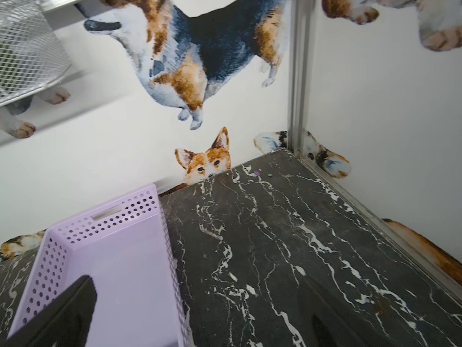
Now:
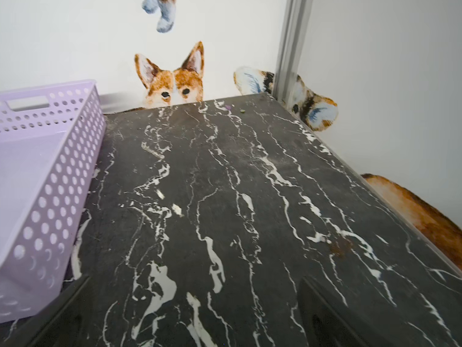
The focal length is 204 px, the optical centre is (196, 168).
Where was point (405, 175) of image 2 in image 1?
[418, 224]
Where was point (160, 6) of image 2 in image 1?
[191, 114]
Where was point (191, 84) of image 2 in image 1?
[220, 156]
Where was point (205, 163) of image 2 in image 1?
[258, 239]
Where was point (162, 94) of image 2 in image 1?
[198, 169]
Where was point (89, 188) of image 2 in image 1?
[178, 279]
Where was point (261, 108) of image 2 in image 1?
[284, 168]
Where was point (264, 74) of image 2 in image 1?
[279, 133]
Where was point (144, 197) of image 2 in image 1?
[221, 281]
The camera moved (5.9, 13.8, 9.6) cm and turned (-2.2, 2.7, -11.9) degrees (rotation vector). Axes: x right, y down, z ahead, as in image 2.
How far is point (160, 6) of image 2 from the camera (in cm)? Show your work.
Same point in image 1: (191, 114)
Lens distortion: small, but non-square pixels can throw off triangulation
Depth by eye ~ 37.5 cm
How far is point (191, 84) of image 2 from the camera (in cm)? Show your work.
Same point in image 1: (220, 156)
Lens distortion: small, but non-square pixels can throw off triangulation
Depth by eye ~ 46.2 cm
